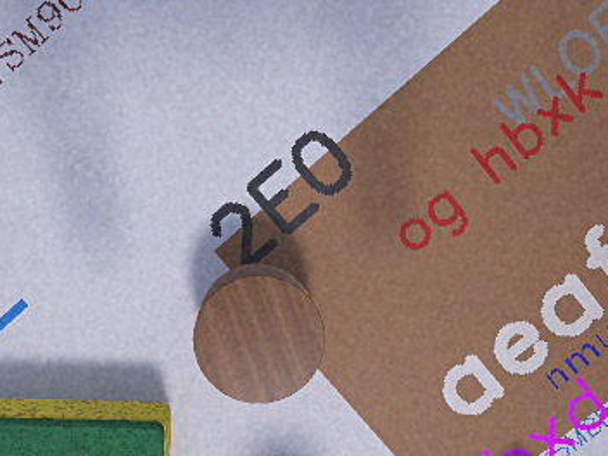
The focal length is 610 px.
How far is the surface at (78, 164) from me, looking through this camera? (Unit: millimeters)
213
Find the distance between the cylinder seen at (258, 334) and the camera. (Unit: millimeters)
192
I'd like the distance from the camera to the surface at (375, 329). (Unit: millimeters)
228
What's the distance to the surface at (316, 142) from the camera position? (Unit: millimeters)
222
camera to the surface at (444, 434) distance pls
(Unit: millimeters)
233
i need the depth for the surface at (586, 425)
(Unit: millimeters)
239
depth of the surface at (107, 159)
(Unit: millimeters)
214
